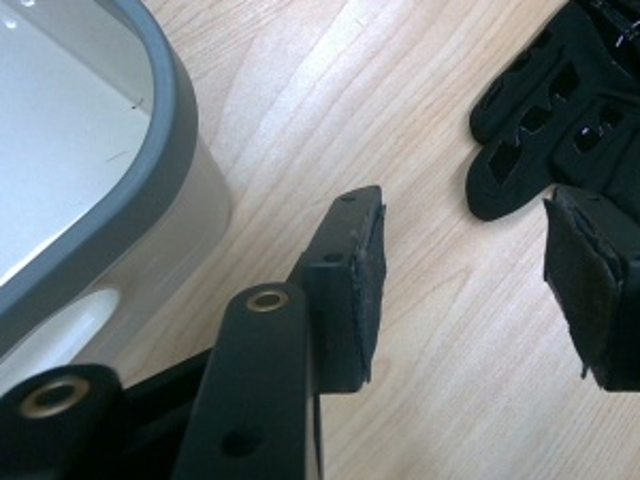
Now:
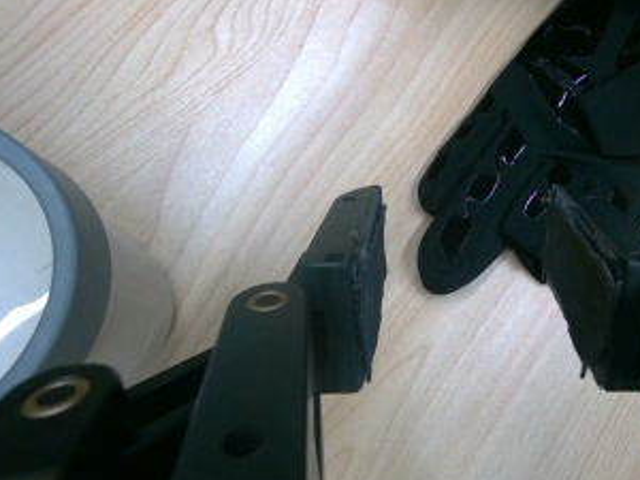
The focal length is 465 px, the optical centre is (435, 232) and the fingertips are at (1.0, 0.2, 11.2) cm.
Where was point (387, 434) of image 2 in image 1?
[424, 350]
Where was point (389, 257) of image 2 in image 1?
[437, 181]
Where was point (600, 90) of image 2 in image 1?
out of view
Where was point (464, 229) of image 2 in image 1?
[514, 156]
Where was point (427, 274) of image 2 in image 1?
[475, 197]
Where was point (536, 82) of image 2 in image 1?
[593, 22]
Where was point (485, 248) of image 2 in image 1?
[533, 178]
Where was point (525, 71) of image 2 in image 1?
[583, 11]
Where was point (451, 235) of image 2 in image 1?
[501, 161]
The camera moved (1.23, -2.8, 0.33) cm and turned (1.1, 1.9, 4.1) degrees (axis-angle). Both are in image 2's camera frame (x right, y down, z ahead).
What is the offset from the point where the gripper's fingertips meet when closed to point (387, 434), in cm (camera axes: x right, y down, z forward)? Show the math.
Same point in image 1: (424, 350)
Lens distortion: small
With the camera's turn undone = (424, 350) rotated by (-1.1, -1.9, -4.1) degrees = (417, 361)
Disparity in y = 361 - 434 = -73 px
Pixels from centre = 361 - 232 = 129 px
Depth = (focal length × move down - pixels from centre × move ahead) / disparity = (465 × (-2.8) - 129 × 0.33) / (-73) = (-1302 - 42.57) / (-73) = -1344.57 / (-73) = 18.4 cm
Right of the camera = (x - centre x) × depth / focal length = (387 - 435) × 18.4 / 465 = -1.9 cm
Down from the camera = (y - centre y) × depth / focal length = (434 - 232) × 18.4 / 465 = 8.0 cm
From the fingertips = (right, down, depth) - fingertips = (-1.9, 8.0, 18.4) - (1.0, 0.2, 11.2) = (-2.9, 7.8, 7.2) cm
Is that point where the fingertips would close? no
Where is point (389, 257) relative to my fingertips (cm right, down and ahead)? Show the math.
Same point in image 1: (437, 181)
Lens distortion: small
With the camera's turn undone = (437, 181) rotated by (-1.1, -1.9, -4.1) degrees = (418, 191)
Disparity in y = 191 - 257 = -66 px
Pixels from centre = 191 - 232 = -41 px
Depth = (focal length × move down - pixels from centre × move ahead) / disparity = (465 × (-2.8) - (-41) × 0.33) / (-66) = (-1302 - (-13.53)) / (-66) = -1288.47 / (-66) = 19.5 cm
Right of the camera = (x - centre x) × depth / focal length = (389 - 435) × 19.5 / 465 = -1.9 cm
Down from the camera = (y - centre y) × depth / focal length = (257 - 232) × 19.5 / 465 = 1.0 cm
From the fingertips = (right, down, depth) - fingertips = (-1.9, 1.0, 19.5) - (1.0, 0.2, 11.2) = (-2.9, 0.8, 8.3) cm
Is that point where the fingertips would close? no
